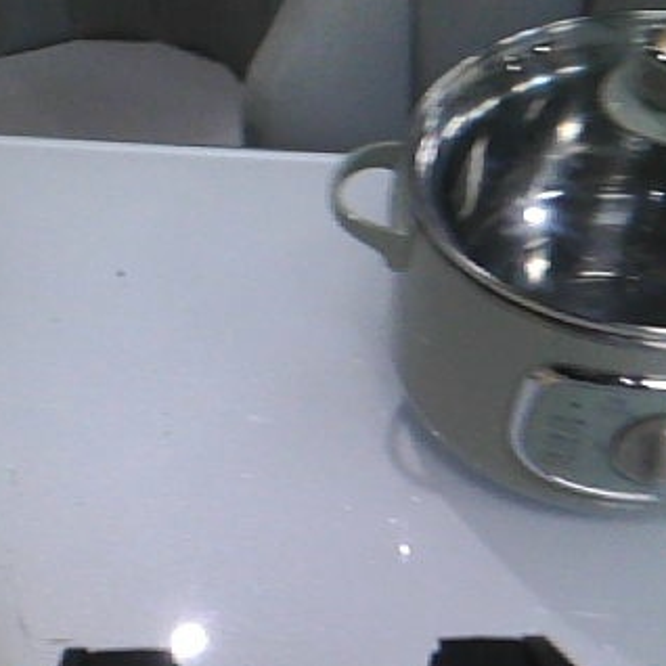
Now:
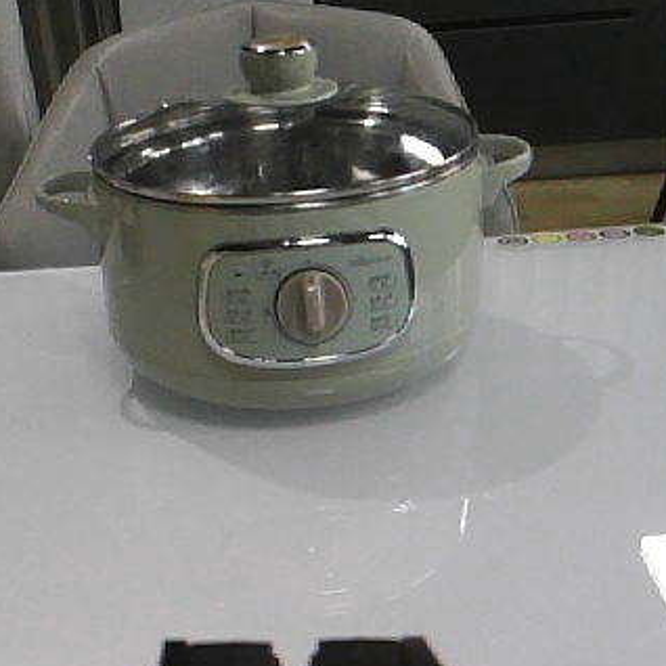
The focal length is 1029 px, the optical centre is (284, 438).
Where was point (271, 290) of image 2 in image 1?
[614, 428]
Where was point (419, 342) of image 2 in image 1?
out of view
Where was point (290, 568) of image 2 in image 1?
out of view
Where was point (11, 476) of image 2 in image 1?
[264, 540]
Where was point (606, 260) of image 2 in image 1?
out of view
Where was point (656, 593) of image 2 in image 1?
out of view
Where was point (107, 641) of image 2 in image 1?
out of view
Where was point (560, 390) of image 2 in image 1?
out of view
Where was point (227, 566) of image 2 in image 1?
out of view
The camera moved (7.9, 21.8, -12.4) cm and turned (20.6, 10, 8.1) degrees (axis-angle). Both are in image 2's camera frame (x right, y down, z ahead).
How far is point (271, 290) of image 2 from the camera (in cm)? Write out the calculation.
Match in image 1: (614, 428)
Lens distortion: small
Corrected for the turn = (614, 428) rotated by (-20.6, -10, -8.1) degrees = (458, 769)
Parallax in y = 769 - 290 = 479 px
Pixels from centre = 769 - 438 = 331 px
Depth = (focal length * move down - pixels from centre * move ahead) / parallax = (1029 * 21.8 - 331 * (-12.4)) / 479 = (22432.2 - (-4104.4)) / 479 = 26536.6 / 479 = 55.4 cm
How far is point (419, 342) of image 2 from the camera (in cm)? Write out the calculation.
Match in image 1: out of view, so can't triangulate
Depth by eye ≈ 60.0 cm
